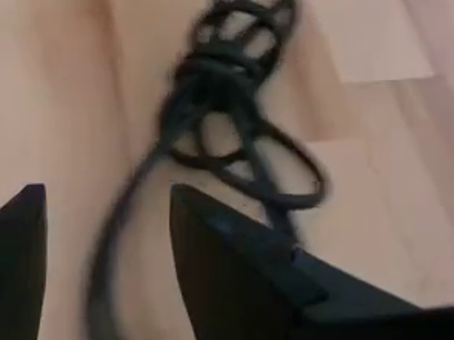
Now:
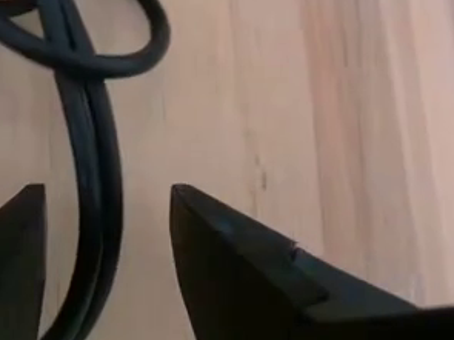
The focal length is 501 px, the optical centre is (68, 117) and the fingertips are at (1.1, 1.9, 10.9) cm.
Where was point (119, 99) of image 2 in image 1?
[306, 228]
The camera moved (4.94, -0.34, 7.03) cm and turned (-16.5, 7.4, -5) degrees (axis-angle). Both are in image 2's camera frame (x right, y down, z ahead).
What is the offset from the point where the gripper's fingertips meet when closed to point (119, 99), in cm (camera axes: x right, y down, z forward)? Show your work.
In image 1: (306, 228)
Lens distortion: small
Corrected for the turn = (306, 228) rotated by (16.5, -7.4, 5) degrees = (222, 96)
Shift in x = 222 − 119 = 103 px
Pixels from centre = 222 − 68 = 154 px
Depth = (focal length × move right − pixels from centre × move ahead) / shift = (501 × 4.94 − 154 × 7.03) / 103 = (2474.94 − 1082.62) / 103 = 1392.32 / 103 = 13.5 cm
Right of the camera = (x − centre x) × depth / focal length = (119 − 68) × 13.5 / 501 = 1.4 cm
Down from the camera = (y − centre y) × depth / focal length = (99 − 117) × 13.5 / 501 = -0.5 cm
Offset = (right, down, depth) − fingertips = (1.4, -0.5, 13.5) − (1.1, 1.9, 10.9) = (0.3, -2.4, 2.6) cm
Between the fingers? no
